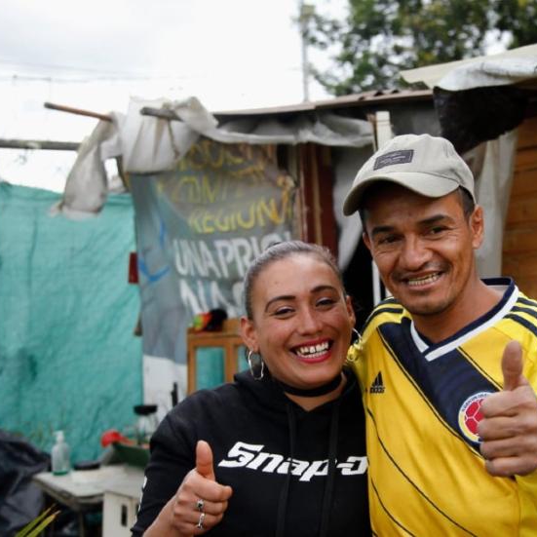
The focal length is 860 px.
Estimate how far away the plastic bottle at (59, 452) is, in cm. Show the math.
Edges: (57, 430), (61, 475)
Actual span ≈ 32.8 cm
Apparent span = √((61 − 57)² + (475 − 430)²) = 45 px
Depth = focal length × actual span / apparent span = 860 × 32.8 / 45 = 626.8 cm
